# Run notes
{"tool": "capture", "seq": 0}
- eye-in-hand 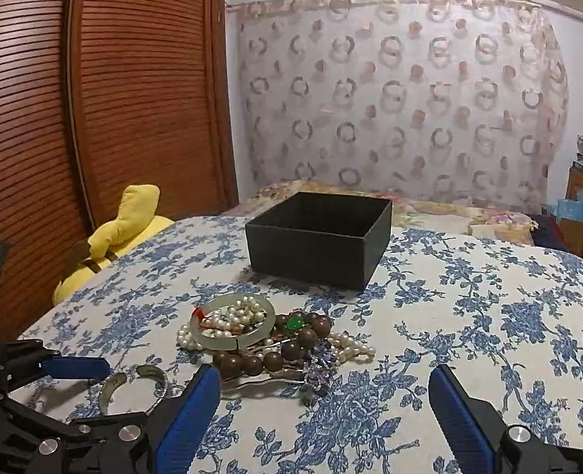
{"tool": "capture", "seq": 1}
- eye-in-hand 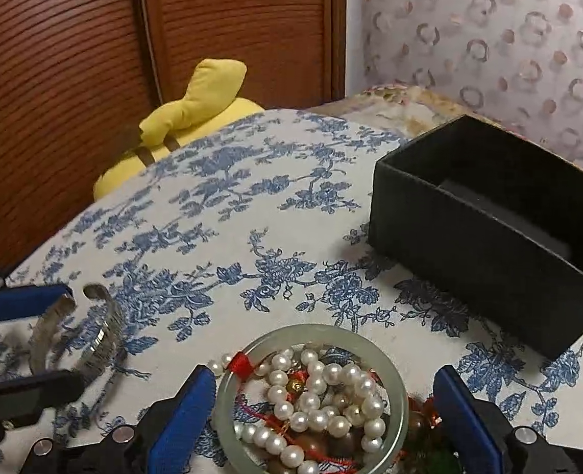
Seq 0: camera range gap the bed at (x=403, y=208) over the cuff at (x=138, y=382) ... 1.10 metres
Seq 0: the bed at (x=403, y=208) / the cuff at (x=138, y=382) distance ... 1.28 metres
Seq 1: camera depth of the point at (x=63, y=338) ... 0.15 metres
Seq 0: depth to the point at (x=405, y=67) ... 1.77 metres
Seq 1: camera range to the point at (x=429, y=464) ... 0.08 metres
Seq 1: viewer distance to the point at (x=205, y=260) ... 0.19 metres
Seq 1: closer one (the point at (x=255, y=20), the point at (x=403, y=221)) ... the point at (x=403, y=221)
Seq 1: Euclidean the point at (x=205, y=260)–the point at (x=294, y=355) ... 0.09 metres
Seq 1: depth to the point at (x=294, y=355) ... 0.12 metres
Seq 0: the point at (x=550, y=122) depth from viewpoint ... 1.44 metres
